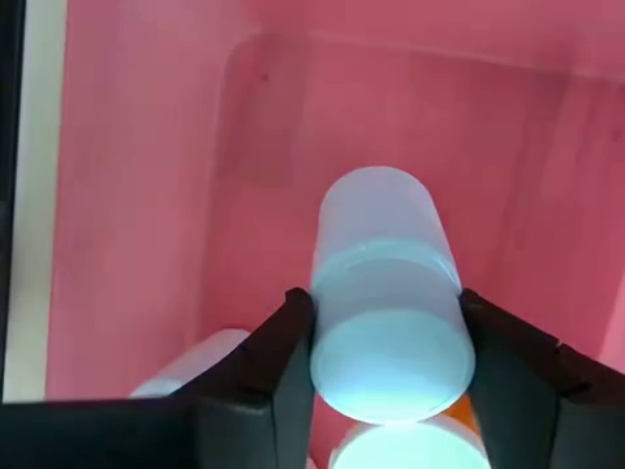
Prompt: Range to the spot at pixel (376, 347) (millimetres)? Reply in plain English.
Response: In this image, the depth of the spot at pixel (376, 347) is roughly 83 millimetres.

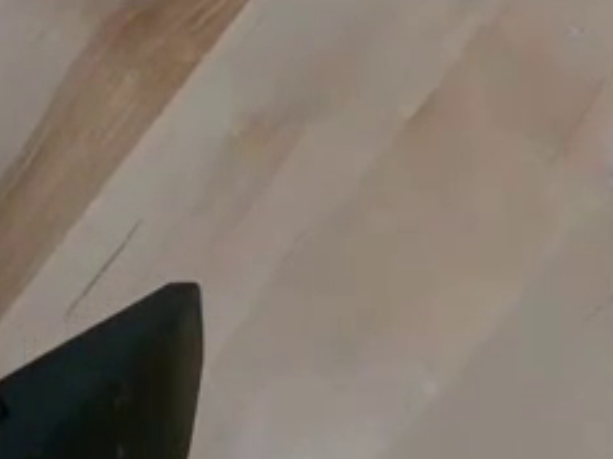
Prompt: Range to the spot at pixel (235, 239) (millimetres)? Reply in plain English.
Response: In this image, the depth of the spot at pixel (235, 239) is roughly 191 millimetres.

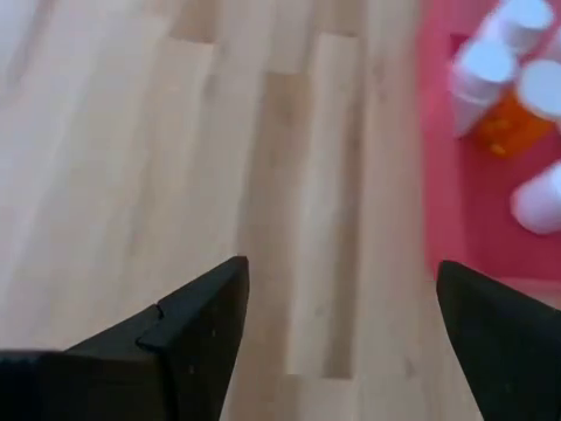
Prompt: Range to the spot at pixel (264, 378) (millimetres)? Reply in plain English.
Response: In this image, the depth of the spot at pixel (264, 378) is roughly 236 millimetres.

